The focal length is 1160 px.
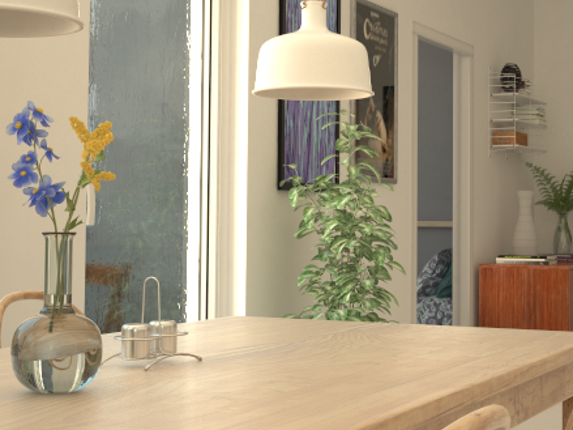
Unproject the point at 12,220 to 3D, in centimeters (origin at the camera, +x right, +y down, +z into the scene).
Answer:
(-78, 1, 340)

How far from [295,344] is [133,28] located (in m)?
2.21

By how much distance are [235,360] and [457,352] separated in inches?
15.6

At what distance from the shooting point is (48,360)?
1.52 metres

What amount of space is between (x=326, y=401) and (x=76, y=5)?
1.90ft

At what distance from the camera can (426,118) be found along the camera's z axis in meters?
8.40

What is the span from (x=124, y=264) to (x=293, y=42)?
212 centimetres

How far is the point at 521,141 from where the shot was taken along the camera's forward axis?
23.6 feet

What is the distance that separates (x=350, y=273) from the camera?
445 centimetres

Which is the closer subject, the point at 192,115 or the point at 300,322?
the point at 300,322

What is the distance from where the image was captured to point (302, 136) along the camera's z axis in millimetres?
4918

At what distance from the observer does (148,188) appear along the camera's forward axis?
165 inches

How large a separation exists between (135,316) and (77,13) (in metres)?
2.79

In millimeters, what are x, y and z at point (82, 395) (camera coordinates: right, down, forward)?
(-263, 234, 1542)

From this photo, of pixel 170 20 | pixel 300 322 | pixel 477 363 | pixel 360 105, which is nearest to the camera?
pixel 477 363

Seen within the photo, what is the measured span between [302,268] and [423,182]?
3.60 m

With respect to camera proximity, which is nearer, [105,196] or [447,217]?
[105,196]

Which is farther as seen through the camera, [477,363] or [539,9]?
[539,9]

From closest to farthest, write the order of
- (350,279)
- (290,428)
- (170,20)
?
1. (290,428)
2. (170,20)
3. (350,279)

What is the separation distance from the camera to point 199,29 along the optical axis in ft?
14.6

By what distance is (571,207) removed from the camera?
7.64 m

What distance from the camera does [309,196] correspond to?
5.02 meters

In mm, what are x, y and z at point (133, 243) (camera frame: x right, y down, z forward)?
(-532, 99, 4110)
